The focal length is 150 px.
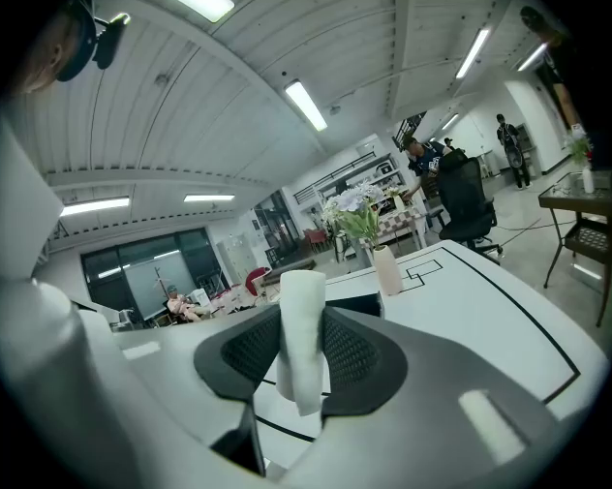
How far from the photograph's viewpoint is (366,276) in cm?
52.3

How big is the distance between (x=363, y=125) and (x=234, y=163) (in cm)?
323.2

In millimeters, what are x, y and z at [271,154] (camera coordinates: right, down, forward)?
(-757, -1988, 2862)

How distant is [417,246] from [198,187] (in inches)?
174.40

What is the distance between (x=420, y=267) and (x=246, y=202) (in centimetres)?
516.1

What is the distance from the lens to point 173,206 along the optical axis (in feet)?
8.991

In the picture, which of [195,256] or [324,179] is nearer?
[195,256]

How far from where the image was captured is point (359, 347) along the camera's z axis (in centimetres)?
6.3

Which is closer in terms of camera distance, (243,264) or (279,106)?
(279,106)

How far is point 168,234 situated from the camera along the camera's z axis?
3.285 metres

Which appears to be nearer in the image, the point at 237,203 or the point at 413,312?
the point at 413,312

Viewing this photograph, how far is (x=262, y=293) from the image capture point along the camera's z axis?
3621 mm

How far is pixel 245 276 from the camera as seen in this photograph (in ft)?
13.887

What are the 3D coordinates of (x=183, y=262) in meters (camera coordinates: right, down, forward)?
(-3.470, 0.561, 3.425)

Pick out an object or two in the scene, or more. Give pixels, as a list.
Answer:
- small white roll (301, 334)

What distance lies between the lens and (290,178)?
4131mm

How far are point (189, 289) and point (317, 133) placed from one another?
199.21 inches

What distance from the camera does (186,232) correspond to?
12.283 feet
